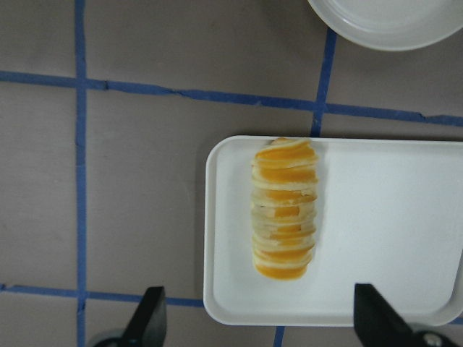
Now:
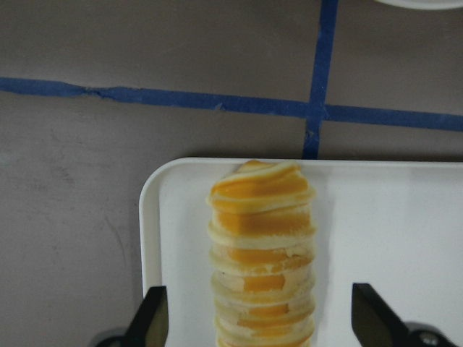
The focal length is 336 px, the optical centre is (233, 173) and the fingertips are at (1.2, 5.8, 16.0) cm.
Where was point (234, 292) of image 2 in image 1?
[268, 217]
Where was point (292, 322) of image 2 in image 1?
[303, 236]
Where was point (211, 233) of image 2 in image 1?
[255, 181]
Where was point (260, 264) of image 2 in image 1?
[286, 200]
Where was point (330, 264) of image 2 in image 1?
[325, 205]
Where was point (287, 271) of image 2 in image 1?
[301, 204]
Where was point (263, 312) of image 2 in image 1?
[286, 229]
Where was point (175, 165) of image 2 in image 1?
[230, 140]
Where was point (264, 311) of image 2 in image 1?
[286, 229]
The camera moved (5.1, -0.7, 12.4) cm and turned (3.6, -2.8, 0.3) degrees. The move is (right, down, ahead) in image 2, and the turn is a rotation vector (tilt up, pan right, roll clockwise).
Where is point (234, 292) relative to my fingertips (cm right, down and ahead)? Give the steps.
Same point in image 1: (268, 217)
Lens distortion: small
Corrected for the turn = (268, 217) rotated by (-3.6, 2.8, -0.3) degrees = (285, 239)
Parallax in y = 239 - 292 = -53 px
Pixels from centre = 239 - 173 = 66 px
Depth = (focal length × move down - pixels from centre × move ahead) / parallax = (336 × (-0.7) - 66 × 12.4) / (-53) = (-235.2 - 818.4) / (-53) = -1053.6 / (-53) = 19.9 cm
Right of the camera = (x - centre x) × depth / focal length = (234 - 233) × 19.9 / 336 = 0.1 cm
Down from the camera = (y - centre y) × depth / focal length = (292 - 173) × 19.9 / 336 = 7.0 cm
From the fingertips = (right, down, depth) - fingertips = (0.1, 7.0, 19.9) - (1.2, 5.8, 16.0) = (-1.1, 1.2, 3.9) cm
Between the fingers? no
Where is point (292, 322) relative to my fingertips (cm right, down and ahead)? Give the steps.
Same point in image 1: (303, 236)
Lens distortion: small
Corrected for the turn = (303, 236) rotated by (-3.6, 2.8, -0.3) degrees = (322, 259)
Parallax in y = 259 - 322 = -63 px
Pixels from centre = 259 - 173 = 86 px
Depth = (focal length × move down - pixels from centre × move ahead) / parallax = (336 × (-0.7) - 86 × 12.4) / (-63) = (-235.2 - 1066.4) / (-63) = -1301.6 / (-63) = 20.7 cm
Right of the camera = (x - centre x) × depth / focal length = (292 - 233) × 20.7 / 336 = 3.6 cm
Down from the camera = (y - centre y) × depth / focal length = (322 - 173) × 20.7 / 336 = 9.2 cm
From the fingertips = (right, down, depth) - fingertips = (3.6, 9.2, 20.7) - (1.2, 5.8, 16.0) = (2.4, 3.4, 4.7) cm
Between the fingers? no
